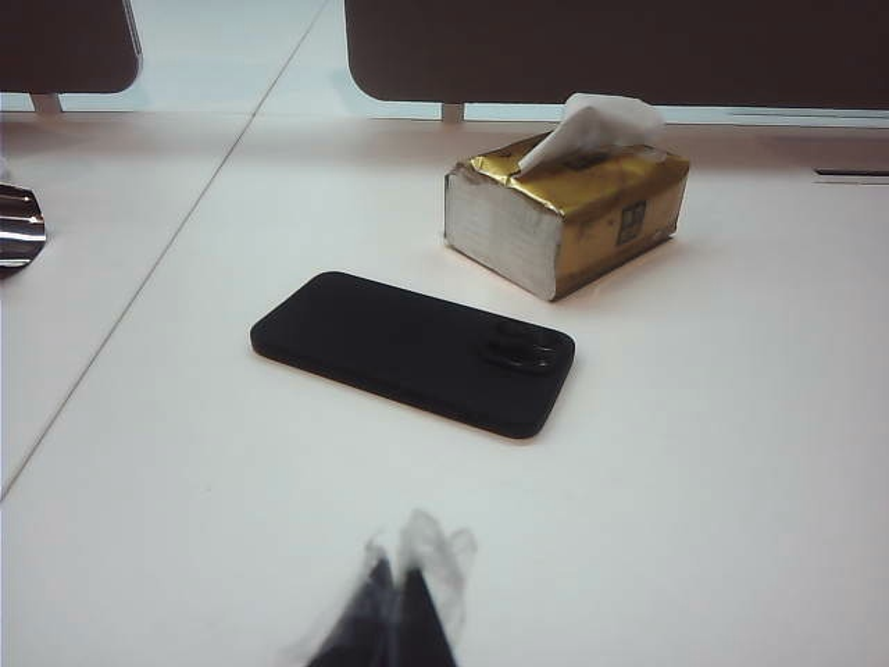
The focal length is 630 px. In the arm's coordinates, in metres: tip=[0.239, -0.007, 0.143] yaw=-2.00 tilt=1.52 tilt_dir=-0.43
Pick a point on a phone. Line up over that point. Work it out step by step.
Phone: pixel (413, 352)
Where the gripper would land: below the picture
Offset right in the picture ≈ -0.016 m
Offset up in the picture ≈ 0.207 m
Picture right, in the arm's axes = (cos(yaw), sin(yaw)) = (cos(-2.00), sin(-2.00)) = (-0.416, -0.909)
Picture up, in the arm's axes = (-sin(yaw), cos(yaw)) = (0.909, -0.416)
Move = offset right * picture right + offset up * picture up = -0.016 * (-0.416, -0.909) + 0.207 * (0.909, -0.416) = (0.195, -0.072) m
New position = tip + move = (0.239, -0.007) + (0.195, -0.072) = (0.434, -0.079) m
Length of the move = sqrt(0.195^2 + (-0.072)^2) = 0.208 m
Lined up to begin with (within 0.02 m)? 0.208 >= 0.02, so no
